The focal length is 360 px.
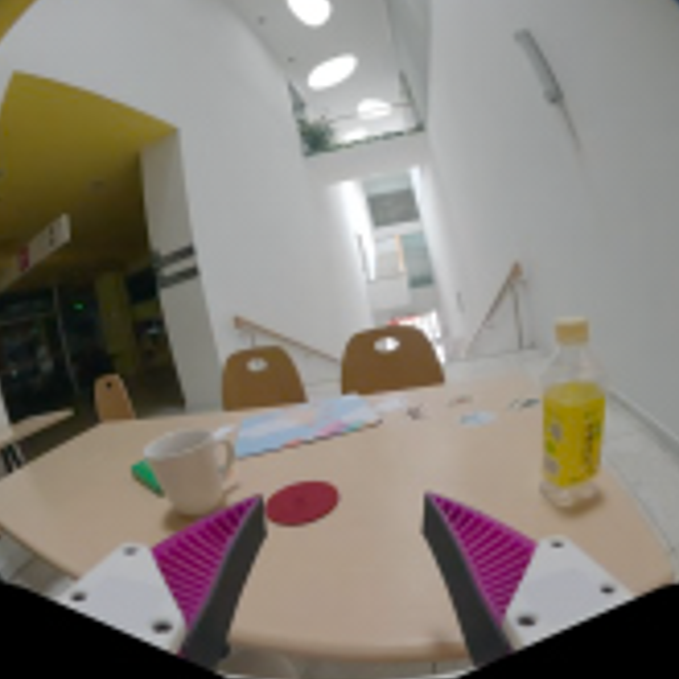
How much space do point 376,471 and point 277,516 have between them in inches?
5.45

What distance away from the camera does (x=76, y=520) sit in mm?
381

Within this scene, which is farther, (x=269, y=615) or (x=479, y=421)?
(x=479, y=421)

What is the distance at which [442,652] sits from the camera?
0.506 ft

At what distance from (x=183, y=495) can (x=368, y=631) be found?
27.7 cm

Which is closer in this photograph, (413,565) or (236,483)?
(413,565)

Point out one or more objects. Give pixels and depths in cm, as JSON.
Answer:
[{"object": "table", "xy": [355, 524], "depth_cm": 32.8}]

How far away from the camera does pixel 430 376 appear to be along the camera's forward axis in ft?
3.983

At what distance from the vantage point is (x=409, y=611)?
200 millimetres

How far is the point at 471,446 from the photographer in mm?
435

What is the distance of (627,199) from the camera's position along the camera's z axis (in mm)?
1309

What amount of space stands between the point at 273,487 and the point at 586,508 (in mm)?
370

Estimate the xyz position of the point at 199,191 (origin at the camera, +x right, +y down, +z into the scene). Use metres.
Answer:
(-1.611, -1.741, 3.714)

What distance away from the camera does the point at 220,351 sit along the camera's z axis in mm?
3986

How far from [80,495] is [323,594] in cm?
50.9

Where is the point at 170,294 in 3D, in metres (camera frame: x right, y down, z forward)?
(-1.980, -0.560, 3.907)

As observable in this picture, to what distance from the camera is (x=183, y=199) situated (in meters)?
3.555

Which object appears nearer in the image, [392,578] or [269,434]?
[392,578]
